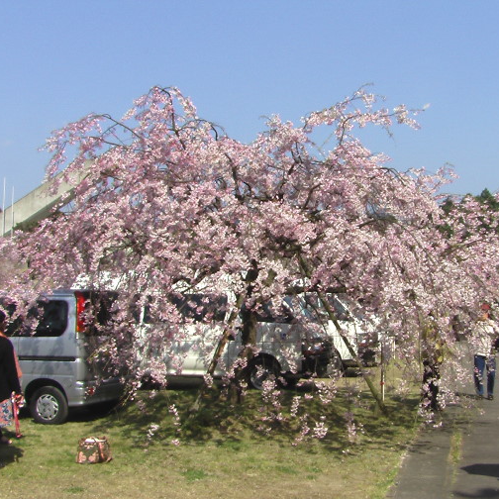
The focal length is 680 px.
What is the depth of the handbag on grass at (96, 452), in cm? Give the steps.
Edges: (75, 457), (112, 457)
Physical span ≈ 38.7 cm
Span in pixels = 112 - 75 = 37 px
Depth = focal length × physical span / span in pixels = 680 × 38.7 / 37 = 711.2 cm
